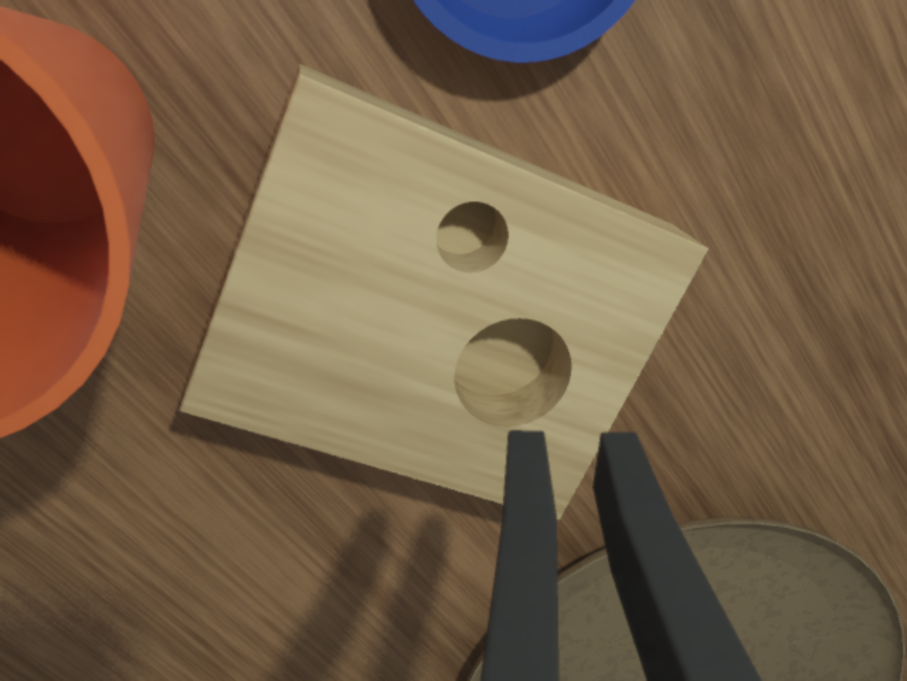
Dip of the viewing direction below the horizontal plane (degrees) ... 65
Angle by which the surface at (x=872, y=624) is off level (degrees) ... 25
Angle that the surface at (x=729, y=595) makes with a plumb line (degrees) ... 90
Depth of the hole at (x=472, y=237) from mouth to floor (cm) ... 1.6
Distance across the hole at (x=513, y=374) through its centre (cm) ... 3.3
